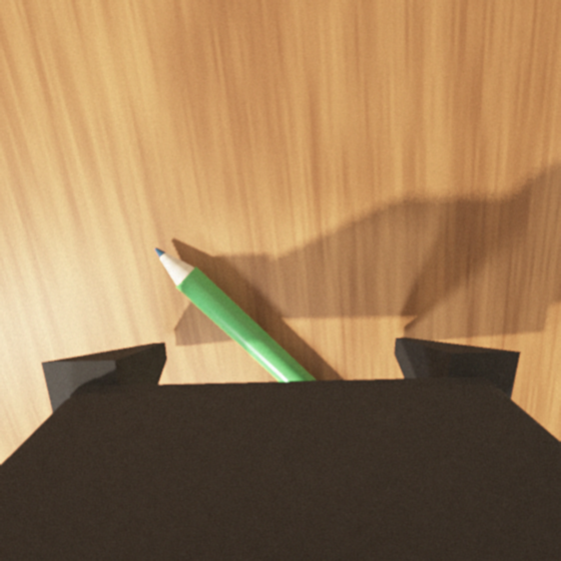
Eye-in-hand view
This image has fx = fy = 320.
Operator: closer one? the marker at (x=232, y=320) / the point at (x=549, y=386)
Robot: the marker at (x=232, y=320)
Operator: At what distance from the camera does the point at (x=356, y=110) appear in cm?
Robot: about 13.4cm
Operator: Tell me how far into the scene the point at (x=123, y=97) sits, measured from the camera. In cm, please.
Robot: about 13.1cm
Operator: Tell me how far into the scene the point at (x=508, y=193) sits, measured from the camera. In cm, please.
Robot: about 14.4cm
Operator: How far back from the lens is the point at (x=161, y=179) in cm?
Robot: about 13.9cm
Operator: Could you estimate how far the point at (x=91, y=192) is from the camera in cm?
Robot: about 14.0cm
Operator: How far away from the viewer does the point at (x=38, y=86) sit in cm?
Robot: about 12.9cm
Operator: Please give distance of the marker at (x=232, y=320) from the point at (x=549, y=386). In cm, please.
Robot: about 17.1cm
